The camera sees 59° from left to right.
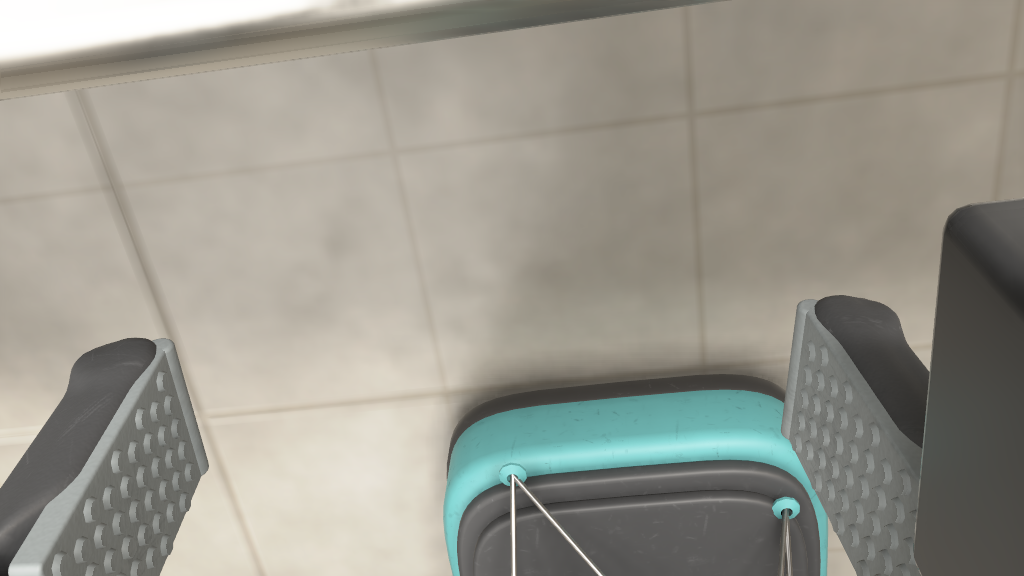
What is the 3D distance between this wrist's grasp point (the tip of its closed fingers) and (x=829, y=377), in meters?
0.048

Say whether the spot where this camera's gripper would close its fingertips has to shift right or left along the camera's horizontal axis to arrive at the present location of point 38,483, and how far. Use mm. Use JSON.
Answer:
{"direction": "left", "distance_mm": 51}

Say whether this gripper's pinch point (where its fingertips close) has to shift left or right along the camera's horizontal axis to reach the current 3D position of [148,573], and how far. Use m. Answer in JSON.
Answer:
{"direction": "left", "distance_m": 0.045}

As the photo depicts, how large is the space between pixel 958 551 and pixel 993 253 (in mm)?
24

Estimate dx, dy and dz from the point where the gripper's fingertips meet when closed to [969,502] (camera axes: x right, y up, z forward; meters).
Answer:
(0.036, 0.001, -0.072)

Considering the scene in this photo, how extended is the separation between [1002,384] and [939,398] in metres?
0.012

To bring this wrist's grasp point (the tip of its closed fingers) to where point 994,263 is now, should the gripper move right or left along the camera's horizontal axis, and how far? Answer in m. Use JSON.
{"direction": "right", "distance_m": 0.033}

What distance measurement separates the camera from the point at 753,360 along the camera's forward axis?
3.329 ft

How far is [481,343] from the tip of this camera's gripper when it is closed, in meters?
0.885

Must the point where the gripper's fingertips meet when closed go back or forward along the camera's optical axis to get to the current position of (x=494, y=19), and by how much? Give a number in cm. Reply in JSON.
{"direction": "back", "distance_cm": 4.0}

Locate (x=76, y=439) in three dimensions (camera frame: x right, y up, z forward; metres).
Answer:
(-0.053, -0.019, 0.110)

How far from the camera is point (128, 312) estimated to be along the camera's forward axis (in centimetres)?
101.7

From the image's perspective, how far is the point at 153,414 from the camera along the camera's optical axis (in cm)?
12.2

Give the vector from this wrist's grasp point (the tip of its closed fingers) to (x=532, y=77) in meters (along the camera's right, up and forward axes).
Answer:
(0.023, 0.220, 0.734)

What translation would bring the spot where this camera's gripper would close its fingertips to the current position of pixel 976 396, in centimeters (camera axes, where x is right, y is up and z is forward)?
(3.4, 0.8, -7.5)

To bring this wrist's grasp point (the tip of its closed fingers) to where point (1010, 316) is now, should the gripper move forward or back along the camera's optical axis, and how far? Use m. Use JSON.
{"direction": "back", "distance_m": 0.082}

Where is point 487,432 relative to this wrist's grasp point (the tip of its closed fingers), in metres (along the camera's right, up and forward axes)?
(-0.023, -0.141, 0.838)

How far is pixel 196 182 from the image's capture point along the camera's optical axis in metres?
0.936

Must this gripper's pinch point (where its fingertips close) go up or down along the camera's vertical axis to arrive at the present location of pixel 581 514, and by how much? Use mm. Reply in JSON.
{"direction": "down", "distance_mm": 211}
